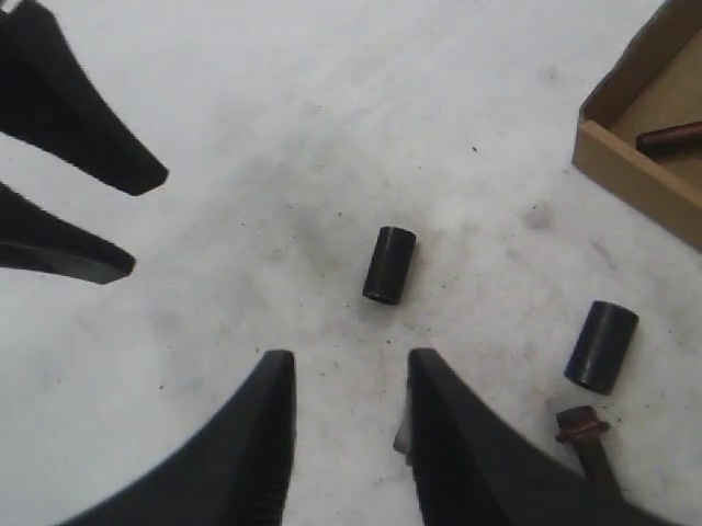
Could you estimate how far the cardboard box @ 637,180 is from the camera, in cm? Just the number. 21.6
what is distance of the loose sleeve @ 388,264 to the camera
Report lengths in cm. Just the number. 23.9
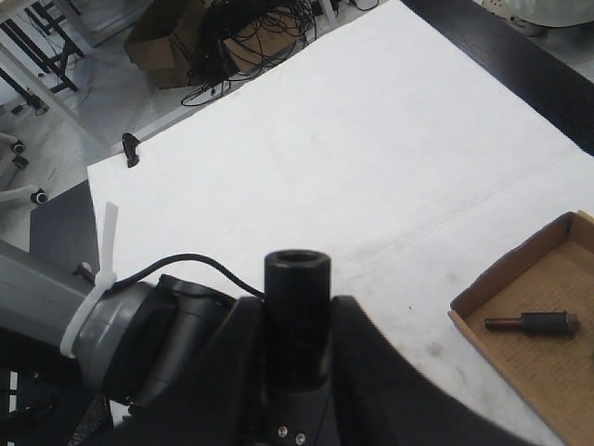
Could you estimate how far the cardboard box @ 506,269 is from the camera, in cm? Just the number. 42.8
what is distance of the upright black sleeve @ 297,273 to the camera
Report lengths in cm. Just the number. 10.7
